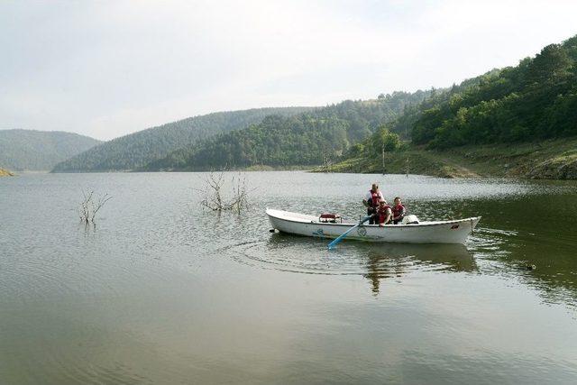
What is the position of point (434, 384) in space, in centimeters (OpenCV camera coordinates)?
(309, 408, 1012)

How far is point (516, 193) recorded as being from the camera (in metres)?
53.8

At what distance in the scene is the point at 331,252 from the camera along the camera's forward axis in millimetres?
24859

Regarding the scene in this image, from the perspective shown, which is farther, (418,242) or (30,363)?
(418,242)

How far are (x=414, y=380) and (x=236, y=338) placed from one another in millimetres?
4868

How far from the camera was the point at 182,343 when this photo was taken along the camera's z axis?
1255 centimetres

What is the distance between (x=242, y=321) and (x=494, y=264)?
41.6 ft

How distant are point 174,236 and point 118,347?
739 inches

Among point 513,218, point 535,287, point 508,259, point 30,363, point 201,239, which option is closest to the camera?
point 30,363

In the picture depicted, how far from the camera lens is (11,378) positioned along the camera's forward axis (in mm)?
10836

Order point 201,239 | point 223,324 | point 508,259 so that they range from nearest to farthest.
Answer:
1. point 223,324
2. point 508,259
3. point 201,239

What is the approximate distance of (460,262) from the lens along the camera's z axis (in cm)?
2183

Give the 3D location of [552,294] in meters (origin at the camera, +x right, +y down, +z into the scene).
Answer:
(9.04, 3.49, 16.33)

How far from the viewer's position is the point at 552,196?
161 feet

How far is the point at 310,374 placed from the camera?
1067 centimetres

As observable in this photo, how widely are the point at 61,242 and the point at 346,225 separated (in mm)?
17465

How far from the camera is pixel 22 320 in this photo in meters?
14.8

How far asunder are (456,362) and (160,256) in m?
16.9

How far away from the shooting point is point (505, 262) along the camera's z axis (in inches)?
846

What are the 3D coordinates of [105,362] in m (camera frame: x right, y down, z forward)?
(-4.45, 4.13, 11.60)

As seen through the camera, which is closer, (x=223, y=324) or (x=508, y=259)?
(x=223, y=324)

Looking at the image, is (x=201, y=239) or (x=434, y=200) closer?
(x=201, y=239)

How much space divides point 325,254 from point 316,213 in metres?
19.4
